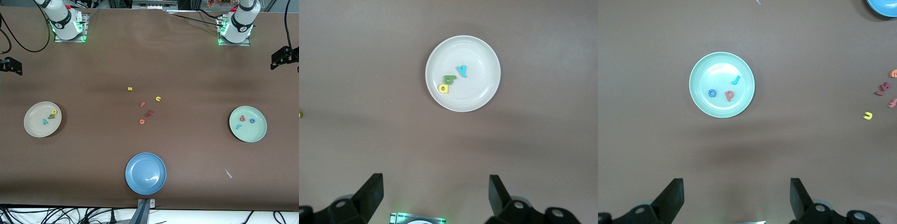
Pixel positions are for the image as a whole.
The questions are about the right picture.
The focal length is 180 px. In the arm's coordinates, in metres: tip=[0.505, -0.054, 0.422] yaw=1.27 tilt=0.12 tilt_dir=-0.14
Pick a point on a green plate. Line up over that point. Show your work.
Green plate: pixel (715, 70)
Going straight down, the gripper lands at: (743, 106)
Offset right in the image ≈ -0.082 m
Offset up in the image ≈ 0.112 m
Image right, in the arm's axes = (cos(yaw), sin(yaw)) = (cos(1.27), sin(1.27)) = (0.296, 0.955)
Image up, in the arm's axes = (-sin(yaw), cos(yaw)) = (-0.955, 0.296)
Move = offset right × image right + offset up × image up = -0.082 × (0.296, 0.955) + 0.112 × (-0.955, 0.296) = (-0.131, -0.045) m
Goal = tip + move = (0.505, -0.054) + (-0.131, -0.045) = (0.374, -0.099) m
Length of the move = √((-0.131)² + (-0.045)²) = 0.139 m
Lined up to begin with (within 0.02 m)? 0.139 ≥ 0.02, so no
